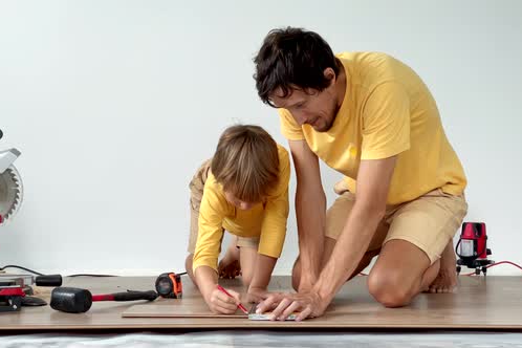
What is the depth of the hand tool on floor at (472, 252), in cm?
327.7
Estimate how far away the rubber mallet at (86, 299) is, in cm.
212.1
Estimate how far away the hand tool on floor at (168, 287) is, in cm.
243.9
